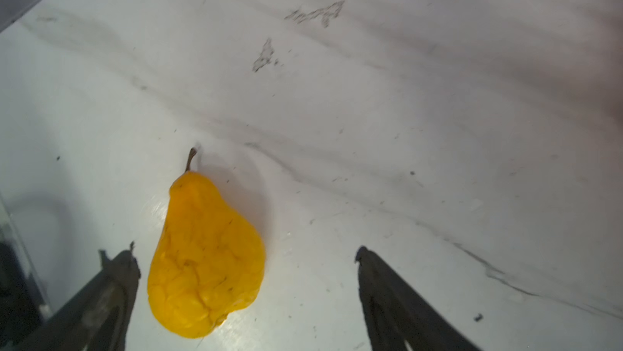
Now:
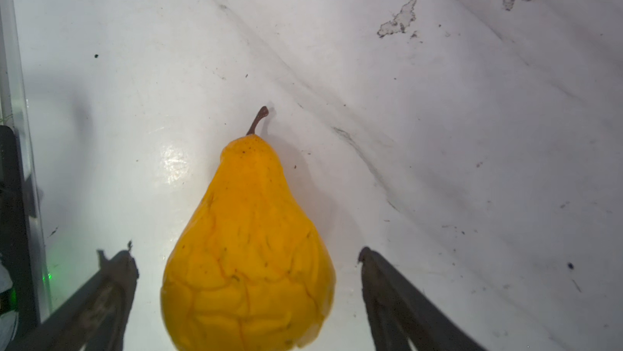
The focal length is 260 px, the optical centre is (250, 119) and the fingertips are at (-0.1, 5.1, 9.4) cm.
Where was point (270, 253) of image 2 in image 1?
[205, 241]
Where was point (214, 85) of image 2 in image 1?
[154, 145]
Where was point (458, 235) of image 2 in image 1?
[344, 182]
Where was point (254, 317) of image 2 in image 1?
[204, 284]
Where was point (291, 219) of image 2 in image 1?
[218, 215]
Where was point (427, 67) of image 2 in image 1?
[290, 80]
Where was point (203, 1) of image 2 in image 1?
[128, 89]
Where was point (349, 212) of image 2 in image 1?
[273, 196]
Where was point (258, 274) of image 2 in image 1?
[199, 257]
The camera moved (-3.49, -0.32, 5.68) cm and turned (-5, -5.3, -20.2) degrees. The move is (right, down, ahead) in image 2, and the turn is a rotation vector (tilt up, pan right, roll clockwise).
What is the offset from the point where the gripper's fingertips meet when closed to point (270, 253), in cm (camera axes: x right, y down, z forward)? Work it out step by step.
Match in image 1: (205, 241)
Lens distortion: small
Without the rotation = (205, 241) rotated by (5, 5.3, 20.2) degrees = (197, 195)
Shift in x = 197 - 270 = -73 px
Pixels from centre = 197 - 250 = -53 px
Depth = (focal length * move right - pixels from centre * move ahead) / shift = (260 * (-3.49) - (-53) * 5.68) / (-73) = (-907.4 - (-301.04)) / (-73) = -606.36 / (-73) = 8.3 cm
Right of the camera: about 0.6 cm
Down from the camera: about 4.0 cm
Offset = (right, down, depth) - fingertips = (0.6, 4.0, 8.3) - (-0.1, 5.1, 9.4) = (0.7, -1.1, -1.1) cm
Would closing now pinch that exact spot? maybe
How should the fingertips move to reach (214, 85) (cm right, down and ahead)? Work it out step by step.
Match in image 1: (154, 145)
Lens distortion: small
Without the rotation = (154, 145) rotated by (5, 5.3, 20.2) degrees = (181, 93)
Shift in x = 181 - 214 = -33 px
Pixels from centre = 181 - 250 = -69 px
Depth = (focal length * move right - pixels from centre * move ahead) / shift = (260 * (-3.49) - (-69) * 5.68) / (-33) = (-907.4 - (-391.92)) / (-33) = -515.48 / (-33) = 15.6 cm
Right of the camera: about -2.1 cm
Down from the camera: about -1.9 cm
Offset = (right, down, depth) - fingertips = (-2.1, -1.9, 15.6) - (-0.1, 5.1, 9.4) = (-2.0, -7.0, 6.2) cm
Would closing now pinch that exact spot? no
